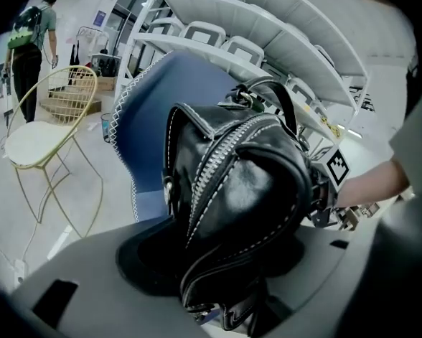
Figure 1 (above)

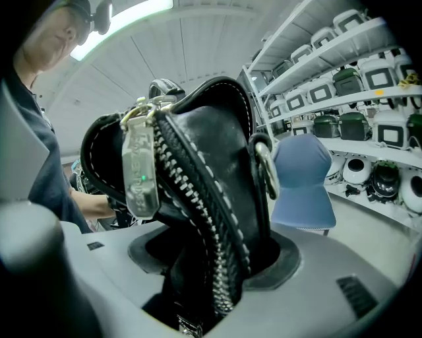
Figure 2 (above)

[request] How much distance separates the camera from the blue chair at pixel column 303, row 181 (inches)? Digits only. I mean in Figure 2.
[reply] 23.9
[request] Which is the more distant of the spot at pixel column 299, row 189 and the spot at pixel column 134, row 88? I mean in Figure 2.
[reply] spot at pixel column 134, row 88
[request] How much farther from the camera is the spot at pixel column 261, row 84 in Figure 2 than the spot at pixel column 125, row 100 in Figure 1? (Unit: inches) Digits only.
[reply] 132.2
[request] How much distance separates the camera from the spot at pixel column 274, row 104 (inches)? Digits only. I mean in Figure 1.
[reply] 41.8
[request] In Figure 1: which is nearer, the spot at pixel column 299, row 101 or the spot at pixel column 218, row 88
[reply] spot at pixel column 218, row 88
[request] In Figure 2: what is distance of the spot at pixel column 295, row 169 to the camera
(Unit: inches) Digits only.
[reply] 24.9
